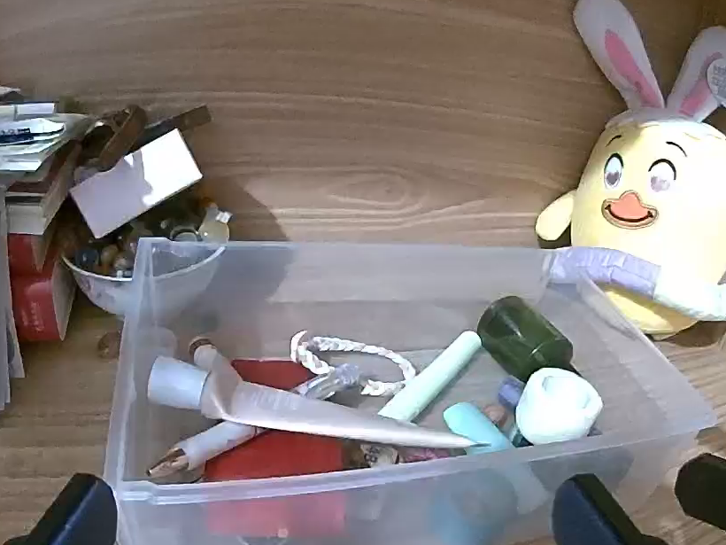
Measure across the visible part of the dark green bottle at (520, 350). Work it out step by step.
Actual span ≈ 4.0 cm
Endpoints: (503, 368), (549, 321)
Span in pixels = √((549 − 503)² + (368 − 321)²) = 66 px
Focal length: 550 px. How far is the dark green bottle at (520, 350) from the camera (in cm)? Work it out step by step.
Distance from the camera = focal length × actual span / span in pixels = 550 × 4.0 / 66 = 33.3 cm
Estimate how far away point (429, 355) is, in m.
0.348
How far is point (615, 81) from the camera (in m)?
0.384
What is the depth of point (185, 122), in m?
0.313
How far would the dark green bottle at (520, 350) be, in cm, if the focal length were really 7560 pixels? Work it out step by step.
Distance from the camera = focal length × actual span / span in pixels = 7560 × 4.0 / 66 = 458.2 cm
